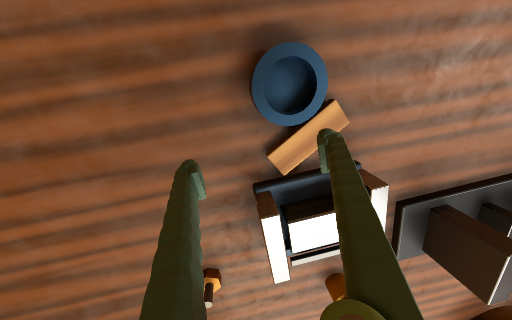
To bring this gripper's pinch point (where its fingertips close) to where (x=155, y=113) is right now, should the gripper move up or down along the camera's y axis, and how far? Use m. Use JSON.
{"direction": "up", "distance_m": 0.069}

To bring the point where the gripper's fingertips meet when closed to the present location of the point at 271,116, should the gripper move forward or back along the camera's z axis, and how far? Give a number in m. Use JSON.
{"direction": "forward", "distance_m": 0.040}

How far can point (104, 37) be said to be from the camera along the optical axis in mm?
245

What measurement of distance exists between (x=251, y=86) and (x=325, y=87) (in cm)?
10.4

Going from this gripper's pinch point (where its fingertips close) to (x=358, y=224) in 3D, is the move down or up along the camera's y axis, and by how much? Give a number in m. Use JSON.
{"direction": "down", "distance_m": 0.029}

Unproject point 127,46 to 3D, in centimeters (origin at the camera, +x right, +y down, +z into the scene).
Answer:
(-16.9, -14.9, 25.1)

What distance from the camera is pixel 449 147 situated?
37.7 centimetres

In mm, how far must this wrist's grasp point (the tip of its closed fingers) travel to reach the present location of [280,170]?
101

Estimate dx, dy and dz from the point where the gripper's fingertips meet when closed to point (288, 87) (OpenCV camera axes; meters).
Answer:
(0.046, -0.109, 0.055)

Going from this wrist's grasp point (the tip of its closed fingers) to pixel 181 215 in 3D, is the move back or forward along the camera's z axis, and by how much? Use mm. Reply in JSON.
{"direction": "back", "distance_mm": 108}

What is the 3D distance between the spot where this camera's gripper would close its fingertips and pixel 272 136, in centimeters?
9.9

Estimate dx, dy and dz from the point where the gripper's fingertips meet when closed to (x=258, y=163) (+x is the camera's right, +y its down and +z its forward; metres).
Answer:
(0.001, 0.007, 0.101)

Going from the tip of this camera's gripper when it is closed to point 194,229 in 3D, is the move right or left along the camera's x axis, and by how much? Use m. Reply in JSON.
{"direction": "left", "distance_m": 0.045}

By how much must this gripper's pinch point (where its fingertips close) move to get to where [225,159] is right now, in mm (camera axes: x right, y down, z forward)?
(-55, 0, 91)

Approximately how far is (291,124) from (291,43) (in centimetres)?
10.4

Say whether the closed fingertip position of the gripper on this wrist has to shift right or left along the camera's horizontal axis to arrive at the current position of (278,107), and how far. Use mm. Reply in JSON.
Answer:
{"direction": "right", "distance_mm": 32}

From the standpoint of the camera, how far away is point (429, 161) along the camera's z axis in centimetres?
38.3

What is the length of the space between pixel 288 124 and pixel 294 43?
103mm

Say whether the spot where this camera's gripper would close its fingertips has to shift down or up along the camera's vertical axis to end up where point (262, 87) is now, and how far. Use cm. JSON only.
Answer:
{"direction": "up", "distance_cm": 9.7}

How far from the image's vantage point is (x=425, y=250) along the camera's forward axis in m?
0.431
